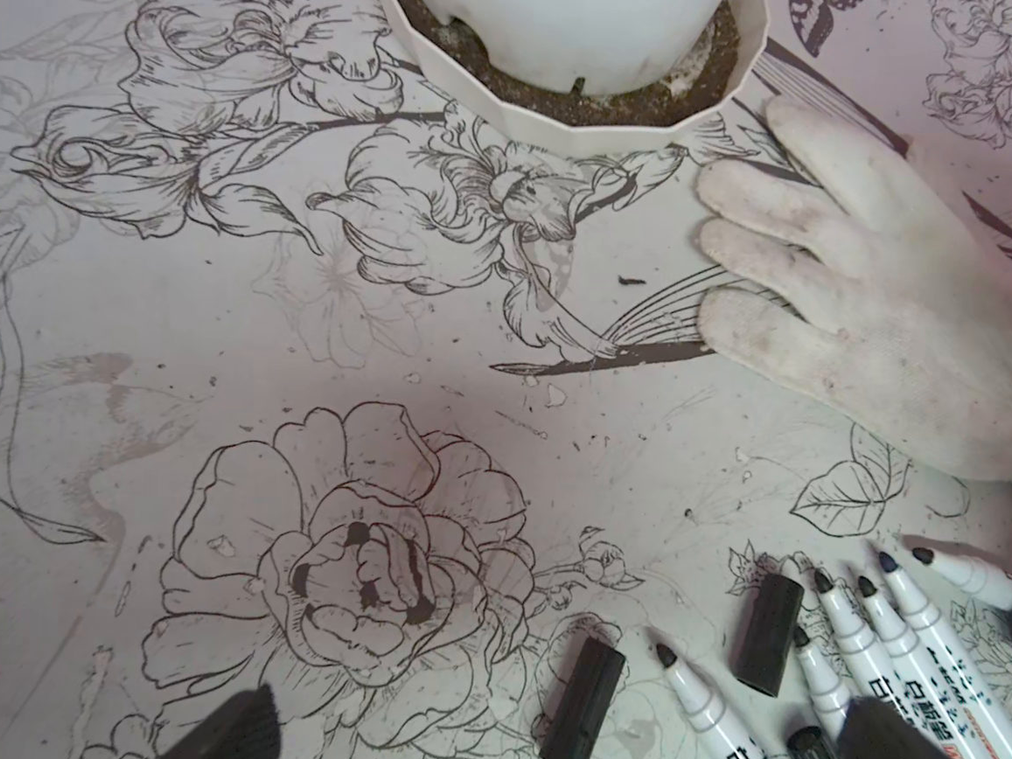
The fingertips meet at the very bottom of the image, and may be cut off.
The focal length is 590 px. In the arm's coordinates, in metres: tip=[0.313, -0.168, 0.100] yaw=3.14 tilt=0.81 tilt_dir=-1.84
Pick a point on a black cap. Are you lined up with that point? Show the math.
Black cap: pixel (586, 699)
Going straight down, the gripper lands at: (485, 667)
Offset right in the image ≈ 0.028 m
Offset up in the image ≈ -0.008 m
Image right, in the arm's axes = (cos(yaw), sin(yaw)) = (cos(3.14), sin(3.14)) = (-1.000, 0.002)
Image up, in the arm's axes = (-sin(yaw), cos(yaw)) = (-0.002, -1.000)
Move = offset right × image right + offset up × image up = 0.028 × (-1.000, 0.002) + (-0.008) × (-0.002, -1.000) = (-0.028, 0.008) m
New position = tip + move = (0.313, -0.168) + (-0.028, 0.008) = (0.285, -0.160) m
Length of the move = √((-0.028)² + 0.008²) = 0.029 m
Lined up (within 0.02 m)? 0.029 ≥ 0.02, so no
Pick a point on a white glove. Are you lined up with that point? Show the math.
White glove: pixel (918, 342)
Going straight down, the gripper lands at: (485, 667)
Offset right in the image ≈ 0.170 m
Offset up in the image ≈ 0.109 m
Image right, in the arm's axes = (cos(yaw), sin(yaw)) = (cos(3.14), sin(3.14)) = (-1.000, 0.002)
Image up, in the arm's axes = (-sin(yaw), cos(yaw)) = (-0.002, -1.000)
Move = offset right × image right + offset up × image up = 0.170 × (-1.000, 0.002) + 0.109 × (-0.002, -1.000) = (-0.170, -0.109) m
New position = tip + move = (0.313, -0.168) + (-0.170, -0.109) = (0.143, -0.277) m
Length of the move = √((-0.170)² + (-0.109)²) = 0.202 m
Lined up (within 0.02 m)? 0.202 ≥ 0.02, so no
